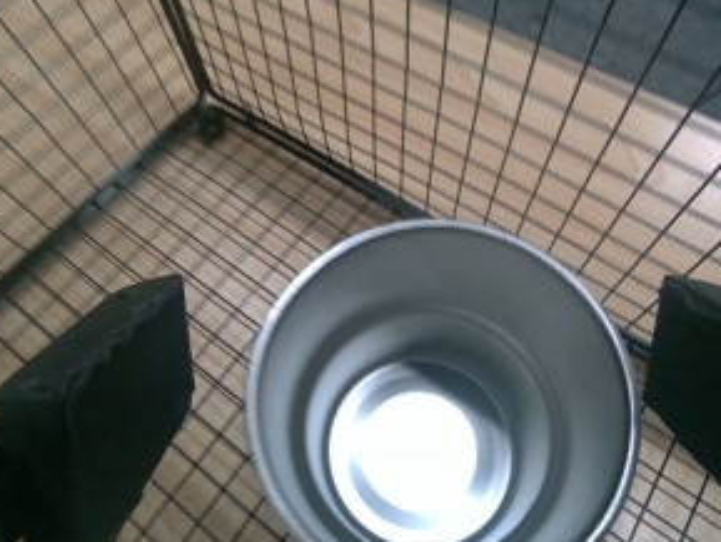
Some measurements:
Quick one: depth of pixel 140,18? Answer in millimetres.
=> approx. 301 millimetres
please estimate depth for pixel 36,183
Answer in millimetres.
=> approx. 252 millimetres
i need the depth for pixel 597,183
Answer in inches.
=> approx. 9 inches
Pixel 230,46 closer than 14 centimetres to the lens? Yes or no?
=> no
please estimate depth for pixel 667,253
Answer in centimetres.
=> approx. 22 centimetres
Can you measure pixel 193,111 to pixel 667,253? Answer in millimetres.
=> approx. 219 millimetres
